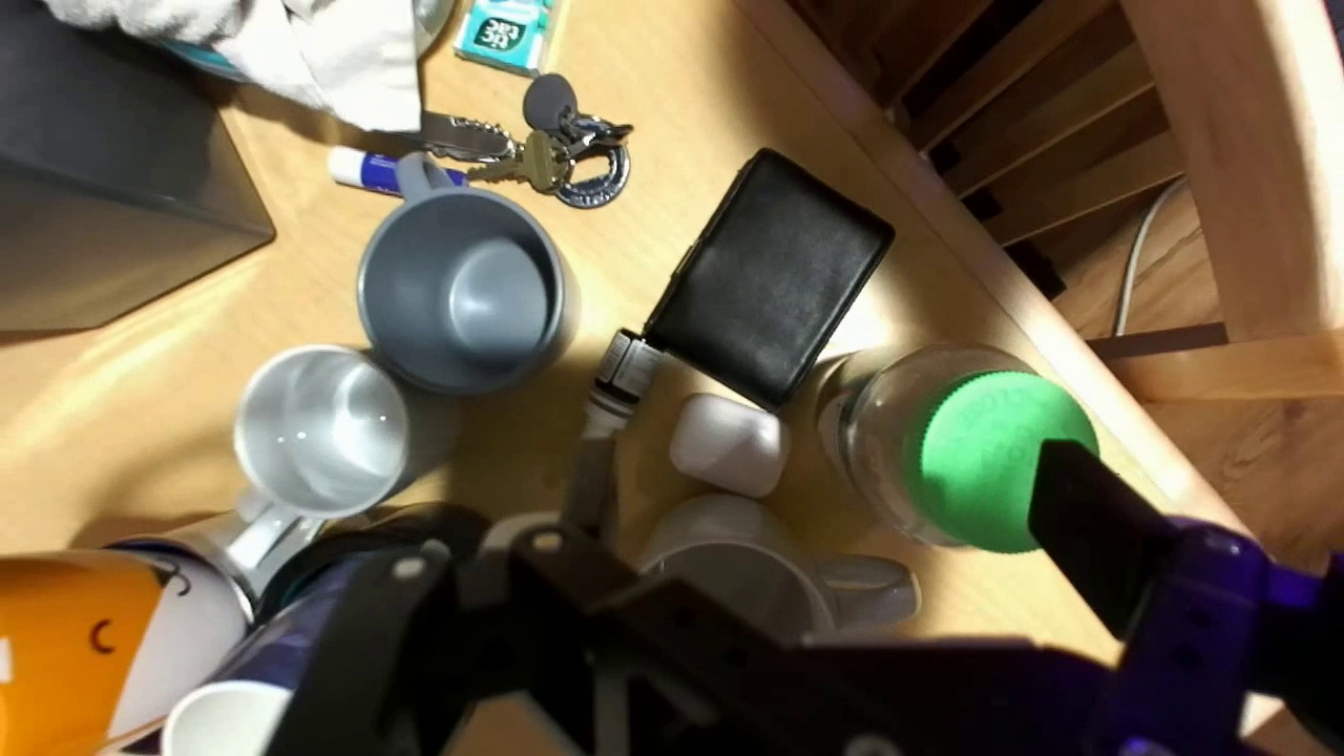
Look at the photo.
Measured from the camera, what are the coordinates of the round green lid along x right, y down, z forward? Please use cm.
=> (8.3, 0.8, 19.6)
position of the black wallet wrt camera, x right, y down, z forward, units cm?
=> (4.9, -5.6, 38.1)
